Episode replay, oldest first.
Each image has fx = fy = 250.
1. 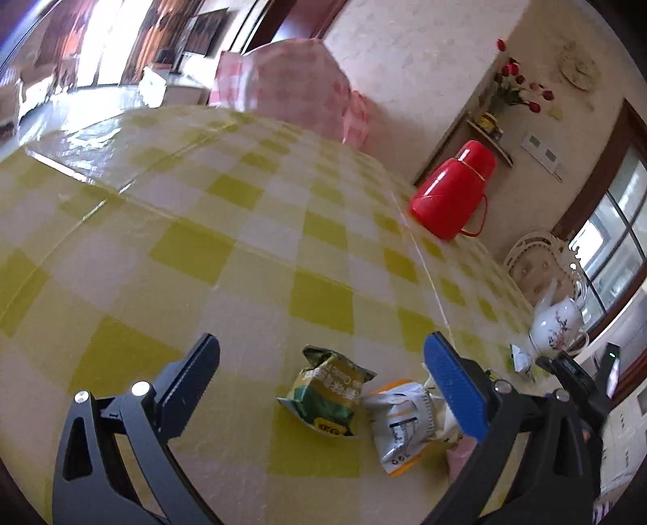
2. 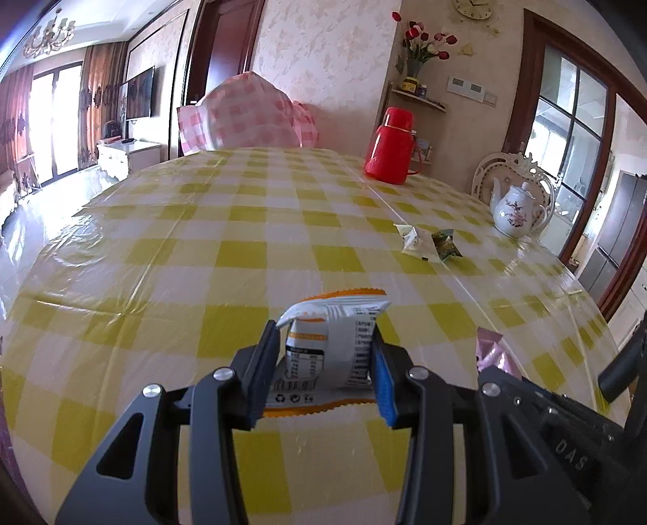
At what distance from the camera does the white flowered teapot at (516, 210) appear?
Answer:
The distance from the camera to the white flowered teapot at (516, 210) is 0.534 m.
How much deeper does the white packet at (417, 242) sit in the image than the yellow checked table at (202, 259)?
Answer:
The extra depth of the white packet at (417, 242) over the yellow checked table at (202, 259) is 0.091 m.
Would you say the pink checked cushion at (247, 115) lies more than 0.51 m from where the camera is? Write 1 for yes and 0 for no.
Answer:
1
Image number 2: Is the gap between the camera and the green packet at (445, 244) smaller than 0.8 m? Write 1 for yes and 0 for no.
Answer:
1
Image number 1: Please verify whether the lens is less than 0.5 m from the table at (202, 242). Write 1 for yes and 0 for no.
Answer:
1
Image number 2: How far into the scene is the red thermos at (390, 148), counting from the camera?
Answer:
The red thermos at (390, 148) lies at roughly 0.663 m from the camera.
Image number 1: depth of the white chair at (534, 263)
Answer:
The scene depth at the white chair at (534, 263) is 0.969 m.
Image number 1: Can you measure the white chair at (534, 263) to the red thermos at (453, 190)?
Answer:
The vector from the white chair at (534, 263) to the red thermos at (453, 190) has a length of 0.987 m.
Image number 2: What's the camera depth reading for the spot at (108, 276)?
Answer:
The camera's distance to the spot at (108, 276) comes out to 0.196 m.
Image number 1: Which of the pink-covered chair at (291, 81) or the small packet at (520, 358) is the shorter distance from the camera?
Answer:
Comparing how far the pink-covered chair at (291, 81) and the small packet at (520, 358) are from the camera, the nearer is the small packet.
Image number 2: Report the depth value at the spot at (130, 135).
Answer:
The spot at (130, 135) appears at a camera distance of 2.740 m.
